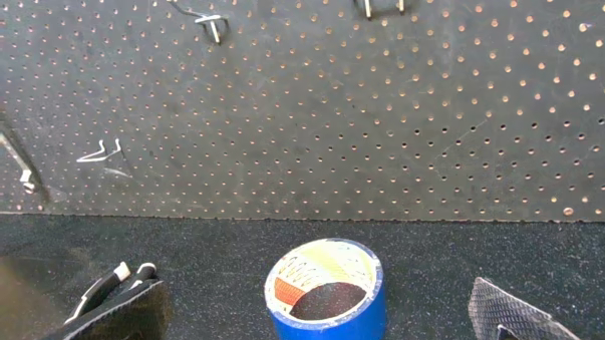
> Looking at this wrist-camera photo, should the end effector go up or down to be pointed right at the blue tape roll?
Down.
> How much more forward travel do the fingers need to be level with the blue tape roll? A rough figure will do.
About 7 centimeters.
